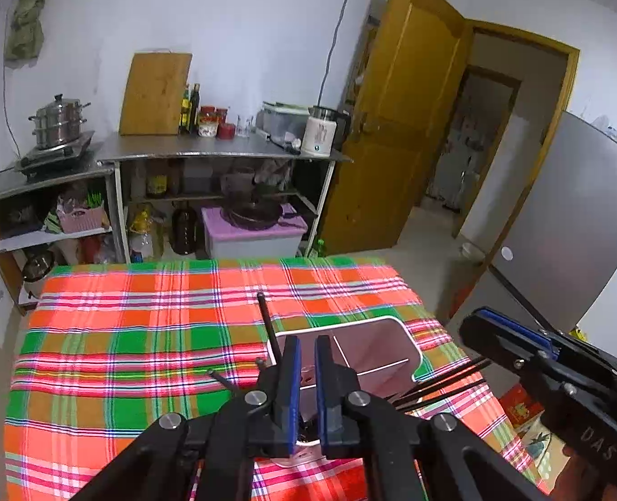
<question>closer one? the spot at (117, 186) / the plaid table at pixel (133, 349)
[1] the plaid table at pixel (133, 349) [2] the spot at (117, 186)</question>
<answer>[1] the plaid table at pixel (133, 349)</answer>
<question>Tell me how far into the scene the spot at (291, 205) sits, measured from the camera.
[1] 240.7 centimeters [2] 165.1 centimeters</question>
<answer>[2] 165.1 centimeters</answer>
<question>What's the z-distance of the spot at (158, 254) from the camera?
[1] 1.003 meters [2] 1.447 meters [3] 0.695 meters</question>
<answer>[2] 1.447 meters</answer>
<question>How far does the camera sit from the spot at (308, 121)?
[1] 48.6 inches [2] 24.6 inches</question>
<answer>[1] 48.6 inches</answer>
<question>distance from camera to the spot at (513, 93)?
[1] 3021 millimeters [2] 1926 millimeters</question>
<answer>[2] 1926 millimeters</answer>
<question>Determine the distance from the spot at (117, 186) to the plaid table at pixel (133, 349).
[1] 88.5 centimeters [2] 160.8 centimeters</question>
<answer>[1] 88.5 centimeters</answer>
